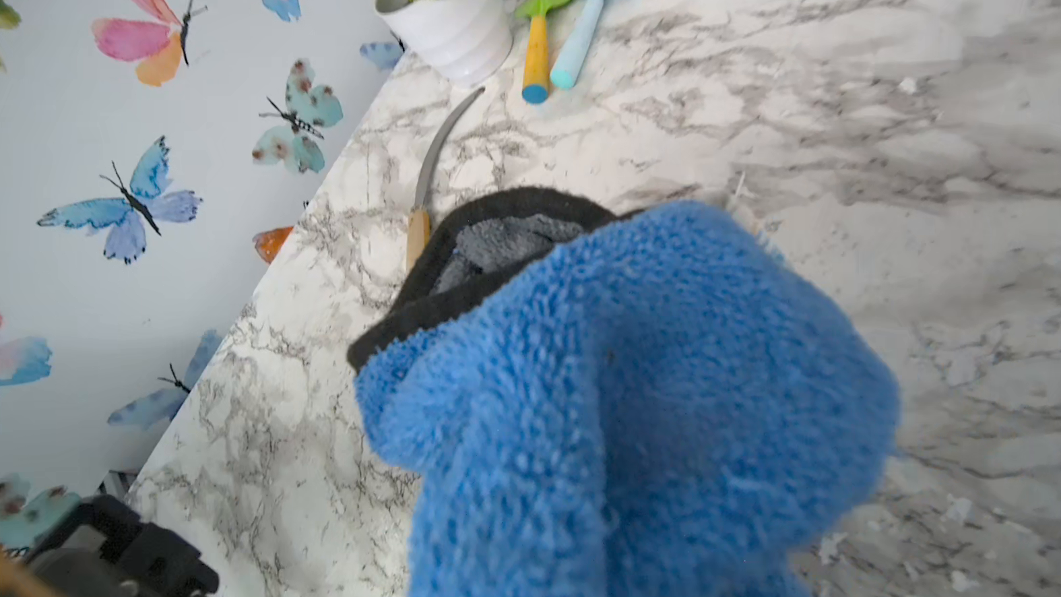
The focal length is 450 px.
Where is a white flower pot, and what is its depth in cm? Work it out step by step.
Position in the image: (452, 28)
Edge pixels: (396, 35), (509, 27)
Size in the image = sqrt((509 - 396)^2 + (35 - 27)^2) = 113 px
Actual size: about 12.3 cm
Depth = focal length * actual size / size in the image = 450 * 12.3 / 113 = 49.0 cm
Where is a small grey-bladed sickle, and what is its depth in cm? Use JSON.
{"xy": [434, 149], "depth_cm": 50.1}
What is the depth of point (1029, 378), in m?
0.20
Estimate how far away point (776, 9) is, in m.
0.36
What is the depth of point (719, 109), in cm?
34.3
